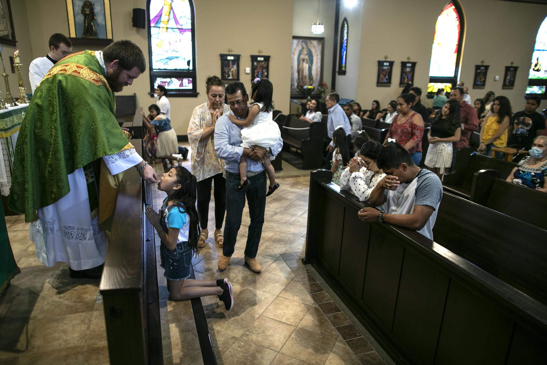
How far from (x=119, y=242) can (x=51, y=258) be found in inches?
54.9

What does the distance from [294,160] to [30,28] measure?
728 cm

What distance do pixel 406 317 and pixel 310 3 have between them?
43.8 ft

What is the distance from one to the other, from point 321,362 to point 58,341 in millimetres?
1692

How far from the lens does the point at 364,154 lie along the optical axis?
3.07 m

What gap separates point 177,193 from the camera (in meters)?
2.50

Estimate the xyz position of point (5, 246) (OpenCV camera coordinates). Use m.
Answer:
(-2.00, 0.47, 2.77)

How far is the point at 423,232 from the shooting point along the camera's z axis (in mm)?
2496

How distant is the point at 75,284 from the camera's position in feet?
9.77

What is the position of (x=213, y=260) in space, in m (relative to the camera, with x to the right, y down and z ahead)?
(-0.60, 0.78, 3.72)

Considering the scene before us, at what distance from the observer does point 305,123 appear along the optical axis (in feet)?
28.2

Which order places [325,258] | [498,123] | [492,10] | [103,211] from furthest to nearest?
[492,10] → [498,123] → [325,258] → [103,211]

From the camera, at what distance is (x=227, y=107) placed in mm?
3654

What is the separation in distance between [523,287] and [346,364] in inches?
47.1

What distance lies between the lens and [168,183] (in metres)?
2.46

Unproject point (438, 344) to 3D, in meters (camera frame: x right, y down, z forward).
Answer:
(0.92, 0.91, 2.08)

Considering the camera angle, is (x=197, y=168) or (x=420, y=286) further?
(x=197, y=168)

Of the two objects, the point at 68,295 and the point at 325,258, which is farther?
the point at 325,258

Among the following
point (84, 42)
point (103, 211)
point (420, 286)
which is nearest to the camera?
point (420, 286)

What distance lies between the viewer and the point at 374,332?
2.65m

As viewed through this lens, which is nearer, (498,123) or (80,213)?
(80,213)

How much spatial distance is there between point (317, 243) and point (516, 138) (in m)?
5.00

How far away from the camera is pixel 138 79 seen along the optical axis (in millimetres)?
10398
